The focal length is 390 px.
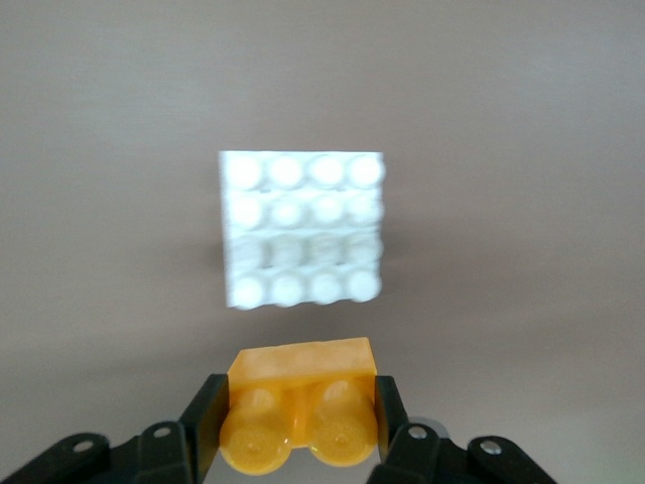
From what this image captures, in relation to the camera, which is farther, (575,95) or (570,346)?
(570,346)

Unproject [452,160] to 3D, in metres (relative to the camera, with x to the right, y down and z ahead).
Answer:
(0.112, -0.076, 0.347)

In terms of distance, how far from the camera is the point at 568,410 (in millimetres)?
438

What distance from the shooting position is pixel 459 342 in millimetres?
388

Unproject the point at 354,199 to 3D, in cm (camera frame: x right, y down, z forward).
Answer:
(2.3, -3.9, 31.9)

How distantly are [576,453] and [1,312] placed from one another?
59.9 centimetres

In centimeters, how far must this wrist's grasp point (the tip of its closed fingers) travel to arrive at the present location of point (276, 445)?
3.0

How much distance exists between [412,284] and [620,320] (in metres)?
0.253

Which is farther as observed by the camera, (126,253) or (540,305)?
(540,305)

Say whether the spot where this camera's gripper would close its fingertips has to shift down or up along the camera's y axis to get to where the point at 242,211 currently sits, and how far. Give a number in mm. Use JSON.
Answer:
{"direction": "up", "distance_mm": 90}

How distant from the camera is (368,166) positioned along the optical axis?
315 mm

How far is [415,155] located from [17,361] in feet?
1.201

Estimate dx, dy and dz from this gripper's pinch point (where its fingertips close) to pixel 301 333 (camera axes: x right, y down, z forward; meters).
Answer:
(-0.011, 0.016, 0.189)

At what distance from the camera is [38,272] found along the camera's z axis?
29.7cm

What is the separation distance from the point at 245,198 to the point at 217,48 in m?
0.113

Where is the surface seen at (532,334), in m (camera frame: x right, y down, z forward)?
(0.215, 0.091, 0.404)

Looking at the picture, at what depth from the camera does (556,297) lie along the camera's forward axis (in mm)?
400

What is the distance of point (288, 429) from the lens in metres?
0.142

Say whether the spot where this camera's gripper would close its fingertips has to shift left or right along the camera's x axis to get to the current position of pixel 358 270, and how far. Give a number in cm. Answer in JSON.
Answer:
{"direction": "right", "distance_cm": 3.8}

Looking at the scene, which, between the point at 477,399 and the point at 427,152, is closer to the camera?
the point at 427,152

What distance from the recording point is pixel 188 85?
292 millimetres

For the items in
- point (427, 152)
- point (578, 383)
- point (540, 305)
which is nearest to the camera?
point (427, 152)

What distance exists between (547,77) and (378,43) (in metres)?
0.161

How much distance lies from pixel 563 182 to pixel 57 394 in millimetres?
490

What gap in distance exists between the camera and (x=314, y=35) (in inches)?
11.92

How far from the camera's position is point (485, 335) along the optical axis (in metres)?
0.392

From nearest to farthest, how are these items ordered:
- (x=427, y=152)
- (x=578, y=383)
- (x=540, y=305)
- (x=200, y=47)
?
1. (x=200, y=47)
2. (x=427, y=152)
3. (x=540, y=305)
4. (x=578, y=383)
